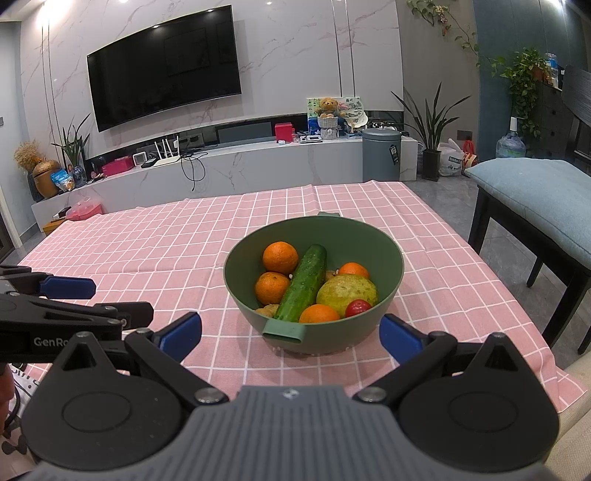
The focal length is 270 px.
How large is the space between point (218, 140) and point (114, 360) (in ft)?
6.910

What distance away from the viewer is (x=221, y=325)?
32.9 cm

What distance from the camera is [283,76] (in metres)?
1.673

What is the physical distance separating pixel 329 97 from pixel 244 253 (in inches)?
71.54

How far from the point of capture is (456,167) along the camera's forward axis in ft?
6.042

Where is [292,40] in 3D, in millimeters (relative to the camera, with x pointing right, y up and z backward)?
(6, 1448, -1524)

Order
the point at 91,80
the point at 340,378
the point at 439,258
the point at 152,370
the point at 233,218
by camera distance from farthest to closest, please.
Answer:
the point at 91,80 → the point at 233,218 → the point at 439,258 → the point at 340,378 → the point at 152,370

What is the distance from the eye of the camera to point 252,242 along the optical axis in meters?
0.351

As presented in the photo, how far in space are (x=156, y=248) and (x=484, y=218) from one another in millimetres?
797

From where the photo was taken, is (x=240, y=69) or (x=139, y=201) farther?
(x=139, y=201)

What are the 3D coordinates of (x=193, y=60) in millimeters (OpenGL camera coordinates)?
(-674, 1298, -1491)

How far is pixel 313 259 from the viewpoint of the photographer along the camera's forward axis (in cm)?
34.4

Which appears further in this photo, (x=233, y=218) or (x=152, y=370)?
(x=233, y=218)

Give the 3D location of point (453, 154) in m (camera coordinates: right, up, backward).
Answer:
(1.250, 0.738, -1.795)

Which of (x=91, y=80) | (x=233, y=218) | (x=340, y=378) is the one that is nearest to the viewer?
(x=340, y=378)

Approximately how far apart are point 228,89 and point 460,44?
1.873 meters

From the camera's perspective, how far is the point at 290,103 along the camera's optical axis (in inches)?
70.41

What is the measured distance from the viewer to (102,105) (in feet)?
5.131

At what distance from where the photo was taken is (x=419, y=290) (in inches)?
13.51

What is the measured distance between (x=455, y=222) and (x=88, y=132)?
9.259 ft

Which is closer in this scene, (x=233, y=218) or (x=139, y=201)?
(x=233, y=218)

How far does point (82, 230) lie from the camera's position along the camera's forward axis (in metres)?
0.669

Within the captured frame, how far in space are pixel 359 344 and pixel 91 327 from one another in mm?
257
